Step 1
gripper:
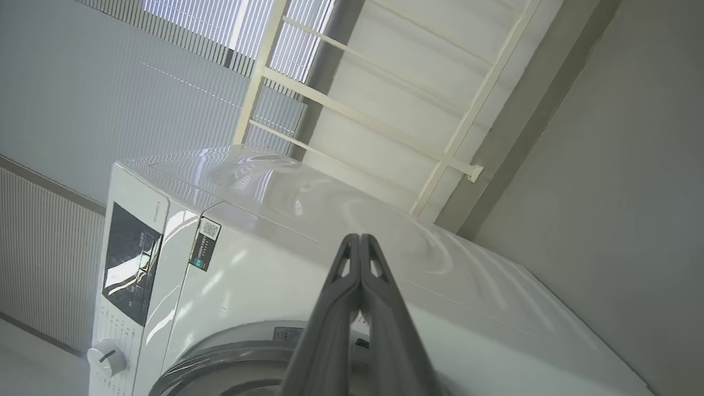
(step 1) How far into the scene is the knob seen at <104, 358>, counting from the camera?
About 0.348 metres.
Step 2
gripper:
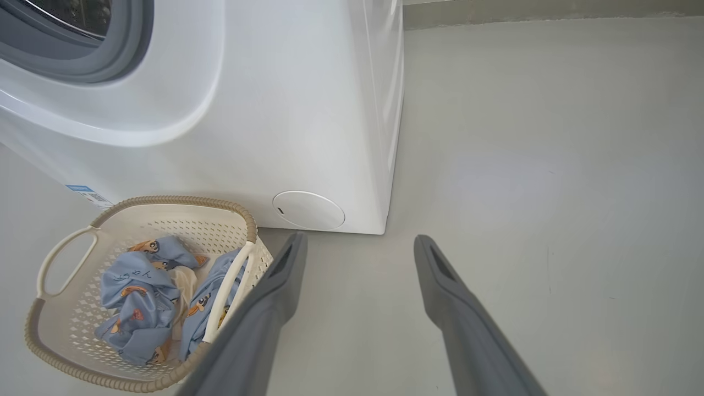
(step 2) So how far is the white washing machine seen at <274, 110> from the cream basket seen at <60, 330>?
I'd say 0.394 metres.
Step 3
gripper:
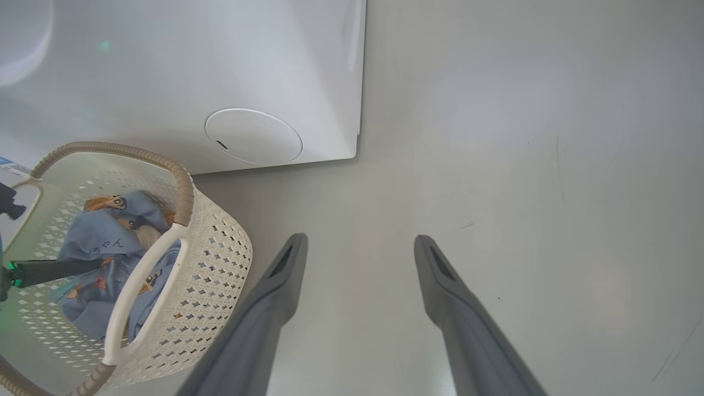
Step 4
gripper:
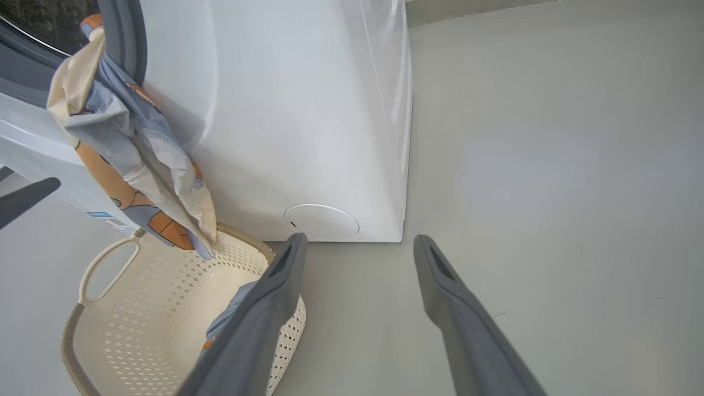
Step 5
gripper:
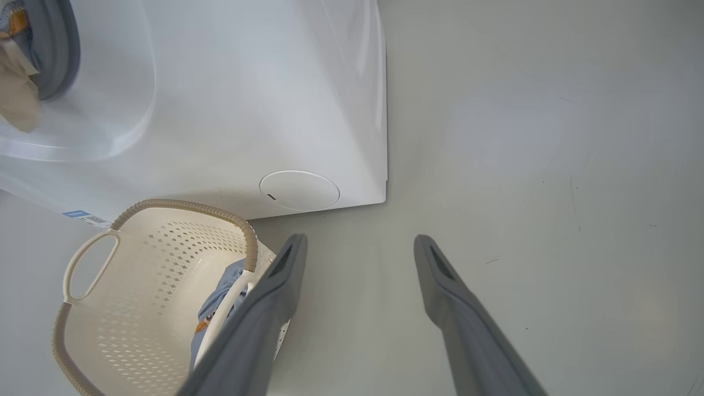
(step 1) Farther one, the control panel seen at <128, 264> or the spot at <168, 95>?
The spot at <168, 95>.
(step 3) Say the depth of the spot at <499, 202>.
About 0.292 metres from the camera.
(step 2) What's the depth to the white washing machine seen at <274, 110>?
The camera is 0.248 metres from the white washing machine seen at <274, 110>.
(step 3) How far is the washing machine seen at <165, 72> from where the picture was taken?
0.213 metres.
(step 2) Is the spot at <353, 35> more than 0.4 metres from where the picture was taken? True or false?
false
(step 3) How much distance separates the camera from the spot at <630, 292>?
Estimated at 0.230 metres.
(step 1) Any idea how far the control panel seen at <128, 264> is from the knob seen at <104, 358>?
Around 0.159 metres.
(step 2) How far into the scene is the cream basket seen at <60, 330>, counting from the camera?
Maybe 0.322 metres.
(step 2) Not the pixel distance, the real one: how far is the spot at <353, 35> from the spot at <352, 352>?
About 0.346 metres apart.
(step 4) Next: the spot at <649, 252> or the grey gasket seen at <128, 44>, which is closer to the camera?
Going with the grey gasket seen at <128, 44>.
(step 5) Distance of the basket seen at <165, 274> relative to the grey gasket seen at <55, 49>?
Just about 0.356 metres.
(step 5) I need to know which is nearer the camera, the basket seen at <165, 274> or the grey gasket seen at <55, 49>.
The grey gasket is closer to the camera.
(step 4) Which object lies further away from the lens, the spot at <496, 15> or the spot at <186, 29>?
The spot at <496, 15> is more distant.
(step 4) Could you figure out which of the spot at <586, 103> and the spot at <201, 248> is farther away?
It's the spot at <586, 103>.
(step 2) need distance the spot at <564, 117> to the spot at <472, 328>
Close to 0.624 metres.
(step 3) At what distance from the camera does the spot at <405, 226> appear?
That's 0.306 metres.
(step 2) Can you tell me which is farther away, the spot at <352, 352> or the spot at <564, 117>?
It would be the spot at <564, 117>.
